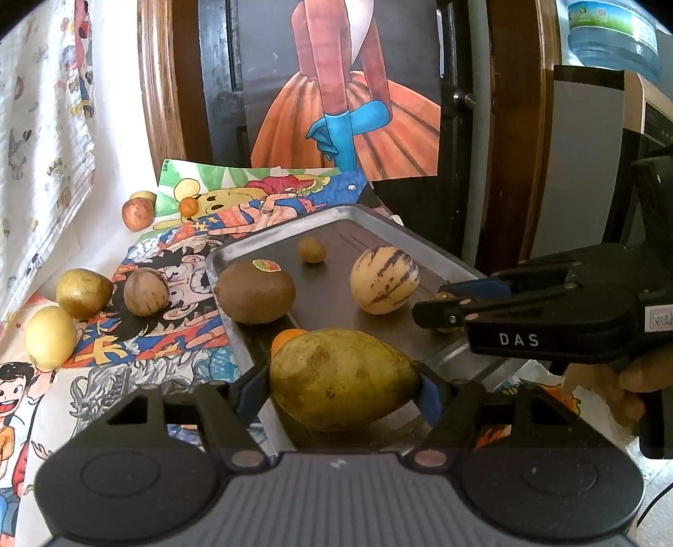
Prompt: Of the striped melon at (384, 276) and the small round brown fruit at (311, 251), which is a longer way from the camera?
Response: The small round brown fruit.

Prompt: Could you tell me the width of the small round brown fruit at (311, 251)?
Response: 2.6 cm.

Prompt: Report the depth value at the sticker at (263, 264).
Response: 22.5 cm.

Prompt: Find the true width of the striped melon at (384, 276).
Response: 4.7 cm.

